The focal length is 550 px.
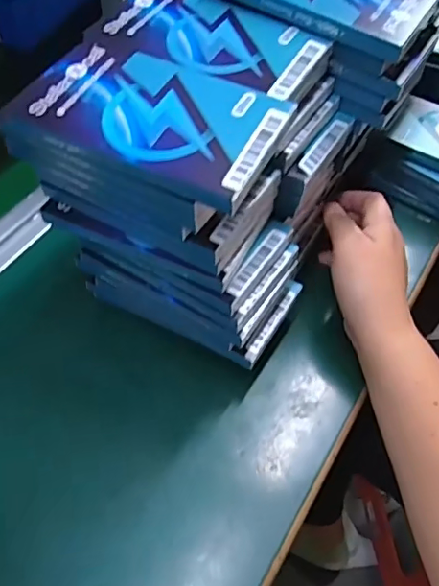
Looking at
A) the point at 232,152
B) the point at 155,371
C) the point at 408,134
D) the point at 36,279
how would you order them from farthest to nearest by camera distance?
the point at 408,134 → the point at 36,279 → the point at 155,371 → the point at 232,152

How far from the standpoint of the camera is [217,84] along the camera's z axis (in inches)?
11.96

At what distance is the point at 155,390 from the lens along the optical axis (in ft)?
1.294

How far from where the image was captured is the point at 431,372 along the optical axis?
356mm

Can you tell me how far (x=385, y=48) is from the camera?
0.327 meters

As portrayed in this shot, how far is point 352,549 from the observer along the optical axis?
98.2 centimetres

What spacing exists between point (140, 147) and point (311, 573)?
2.989 ft

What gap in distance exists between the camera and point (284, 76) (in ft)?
1.043

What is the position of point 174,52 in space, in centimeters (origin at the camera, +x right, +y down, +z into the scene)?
(-2.6, -14.2, 32.9)

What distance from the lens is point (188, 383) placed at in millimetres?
394

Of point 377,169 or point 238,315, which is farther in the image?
point 377,169

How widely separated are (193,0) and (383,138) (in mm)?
215

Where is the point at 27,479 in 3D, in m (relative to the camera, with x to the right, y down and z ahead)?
(-0.126, 0.122, 0.362)

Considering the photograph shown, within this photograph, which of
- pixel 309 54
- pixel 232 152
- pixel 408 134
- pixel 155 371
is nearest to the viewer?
pixel 232 152

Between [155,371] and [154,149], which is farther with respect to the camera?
[155,371]

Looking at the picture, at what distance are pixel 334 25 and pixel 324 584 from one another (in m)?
0.959

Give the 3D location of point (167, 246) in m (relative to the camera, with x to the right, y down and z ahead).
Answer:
(-0.032, -0.028, 0.337)

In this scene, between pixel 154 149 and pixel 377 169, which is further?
pixel 377 169

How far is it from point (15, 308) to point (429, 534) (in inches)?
13.29

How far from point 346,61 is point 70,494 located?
0.330 meters

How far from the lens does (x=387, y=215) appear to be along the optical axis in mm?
411

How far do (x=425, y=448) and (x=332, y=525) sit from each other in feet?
2.164

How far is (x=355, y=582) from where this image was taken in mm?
979
